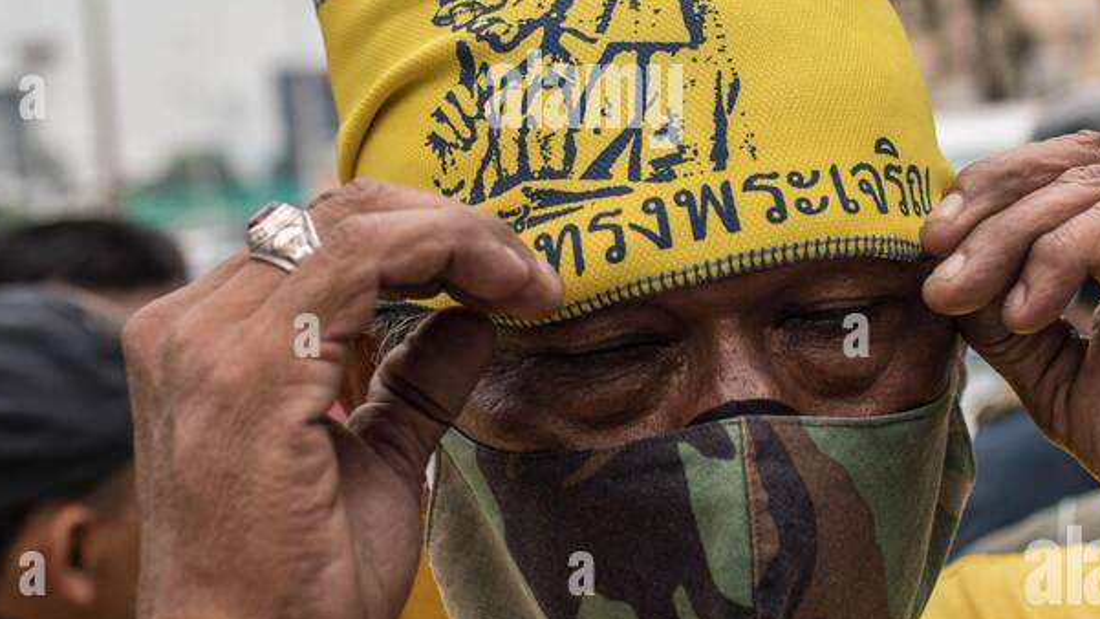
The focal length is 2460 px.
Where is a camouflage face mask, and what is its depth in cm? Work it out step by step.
Location: (700, 579)
Endpoints: (451, 614), (950, 542)
Size in pixels = √((950 - 451)² + (614 - 542)²) = 504 px
True size ≈ 15.2 cm
Distance = focal length × true size / size in pixels = 2460 × 15.2 / 504 = 74.2 cm
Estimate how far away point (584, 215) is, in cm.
72.2
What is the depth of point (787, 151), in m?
0.738
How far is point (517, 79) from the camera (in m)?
0.738
